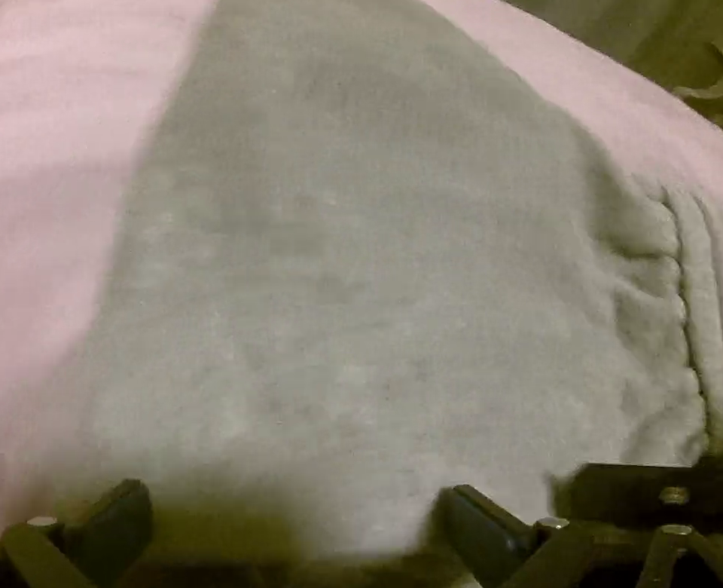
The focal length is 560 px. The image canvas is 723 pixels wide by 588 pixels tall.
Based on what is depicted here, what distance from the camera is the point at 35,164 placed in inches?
7.31

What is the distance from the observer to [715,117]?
1.232 meters

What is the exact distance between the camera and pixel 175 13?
268 millimetres

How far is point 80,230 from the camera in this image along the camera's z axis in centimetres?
18.2

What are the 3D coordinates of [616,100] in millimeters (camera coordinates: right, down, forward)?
(248, -189, 475)

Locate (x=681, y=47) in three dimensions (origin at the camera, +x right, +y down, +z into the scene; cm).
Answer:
(90.4, -69.4, 125.0)

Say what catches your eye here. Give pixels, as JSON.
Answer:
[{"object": "gray pants", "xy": [338, 236]}]

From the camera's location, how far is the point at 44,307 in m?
0.164

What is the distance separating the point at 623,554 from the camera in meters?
0.079

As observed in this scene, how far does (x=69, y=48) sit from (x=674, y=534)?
0.968 ft

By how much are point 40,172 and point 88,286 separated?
5.6cm

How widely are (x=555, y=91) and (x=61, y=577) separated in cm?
45.2

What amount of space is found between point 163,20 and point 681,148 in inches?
19.58

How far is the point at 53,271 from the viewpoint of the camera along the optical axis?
171 mm

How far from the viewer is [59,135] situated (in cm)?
19.4
